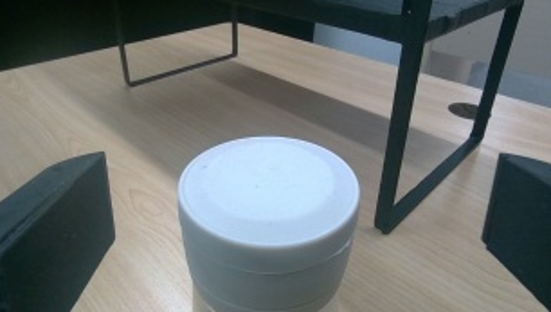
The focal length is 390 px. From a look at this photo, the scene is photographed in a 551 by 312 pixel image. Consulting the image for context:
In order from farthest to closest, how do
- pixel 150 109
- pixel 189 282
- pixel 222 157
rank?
pixel 150 109 → pixel 189 282 → pixel 222 157

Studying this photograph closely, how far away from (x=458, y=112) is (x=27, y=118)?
570 mm

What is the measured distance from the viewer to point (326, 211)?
0.404 feet

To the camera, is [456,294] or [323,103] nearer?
[456,294]

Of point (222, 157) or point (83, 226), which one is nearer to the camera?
point (83, 226)

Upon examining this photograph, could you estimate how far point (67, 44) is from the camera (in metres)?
1.192

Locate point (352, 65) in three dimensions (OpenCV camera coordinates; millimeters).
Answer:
(135, -160, 692)

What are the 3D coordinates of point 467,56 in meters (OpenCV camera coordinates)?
(0.741, -0.384, 1.518)

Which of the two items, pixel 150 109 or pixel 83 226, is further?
pixel 150 109

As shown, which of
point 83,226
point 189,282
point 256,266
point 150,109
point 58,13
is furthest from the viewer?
point 58,13

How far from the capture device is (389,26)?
25.9 cm

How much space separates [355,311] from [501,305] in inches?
4.04

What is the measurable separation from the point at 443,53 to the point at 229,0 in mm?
1501

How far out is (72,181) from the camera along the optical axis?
75 mm

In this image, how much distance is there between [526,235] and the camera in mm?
88

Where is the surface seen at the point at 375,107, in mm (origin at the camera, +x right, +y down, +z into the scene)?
(138, -68, 544)

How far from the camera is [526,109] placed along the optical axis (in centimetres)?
55.5

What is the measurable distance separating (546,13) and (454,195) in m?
1.173

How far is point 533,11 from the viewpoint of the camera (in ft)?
4.070

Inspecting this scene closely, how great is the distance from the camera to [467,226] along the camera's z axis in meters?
0.347

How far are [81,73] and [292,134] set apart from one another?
38.8 centimetres

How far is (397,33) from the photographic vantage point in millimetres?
257

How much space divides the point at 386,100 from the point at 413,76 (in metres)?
0.317
